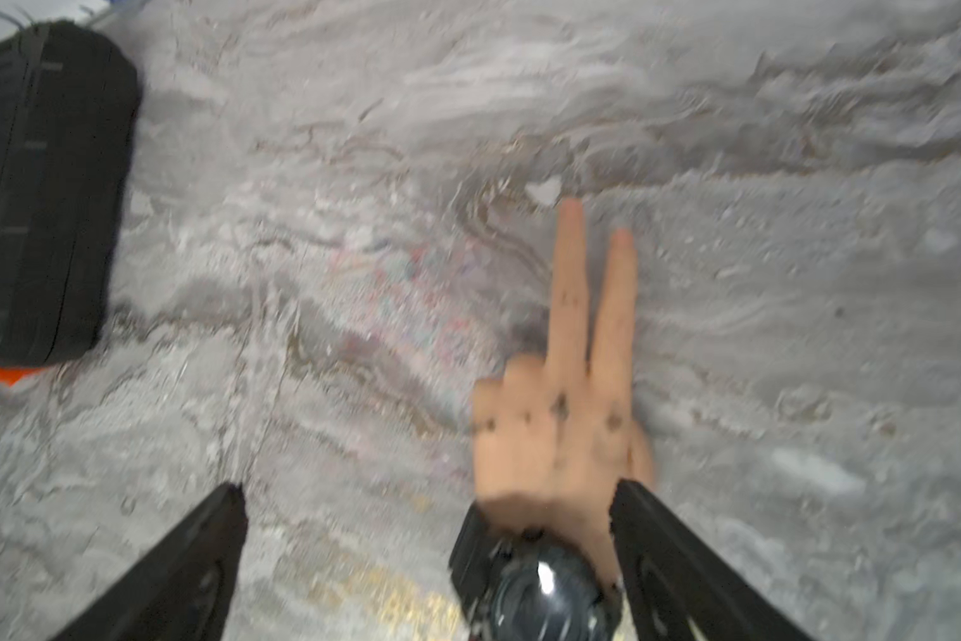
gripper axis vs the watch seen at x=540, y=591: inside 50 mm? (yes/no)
No.
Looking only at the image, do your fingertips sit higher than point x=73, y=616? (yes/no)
Yes.
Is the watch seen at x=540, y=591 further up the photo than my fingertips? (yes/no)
No.
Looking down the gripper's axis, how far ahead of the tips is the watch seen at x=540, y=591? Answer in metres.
About 0.03 m.
